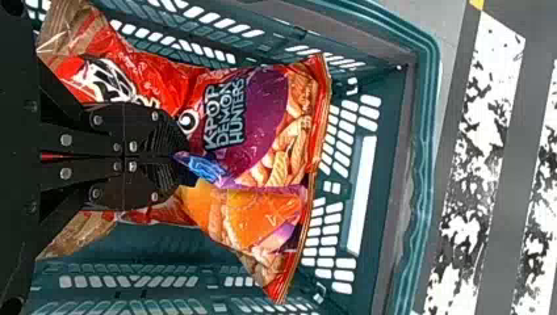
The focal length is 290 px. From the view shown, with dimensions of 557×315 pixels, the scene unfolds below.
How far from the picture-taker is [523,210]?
1.73m

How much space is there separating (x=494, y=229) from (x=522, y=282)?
0.45 metres

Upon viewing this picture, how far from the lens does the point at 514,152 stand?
5.496 ft

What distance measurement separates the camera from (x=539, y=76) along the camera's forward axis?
5.735 ft

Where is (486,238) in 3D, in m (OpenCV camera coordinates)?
(1.182, 0.468, 1.604)

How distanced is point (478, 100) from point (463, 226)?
0.69m

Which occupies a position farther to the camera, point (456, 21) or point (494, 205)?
point (494, 205)

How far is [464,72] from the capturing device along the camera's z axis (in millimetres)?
1498

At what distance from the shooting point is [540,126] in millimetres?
1769

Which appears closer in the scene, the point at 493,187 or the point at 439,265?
the point at 439,265

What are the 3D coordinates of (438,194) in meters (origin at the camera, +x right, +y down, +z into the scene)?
(0.815, 0.199, 1.448)

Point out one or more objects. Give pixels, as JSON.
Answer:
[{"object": "red snack bag", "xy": [298, 99]}]

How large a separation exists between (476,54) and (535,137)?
2.335ft

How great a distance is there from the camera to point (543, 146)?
1.78 m

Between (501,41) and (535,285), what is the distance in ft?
5.00

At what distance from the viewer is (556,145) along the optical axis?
1835 millimetres

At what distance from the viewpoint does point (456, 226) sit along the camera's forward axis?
150.6 cm
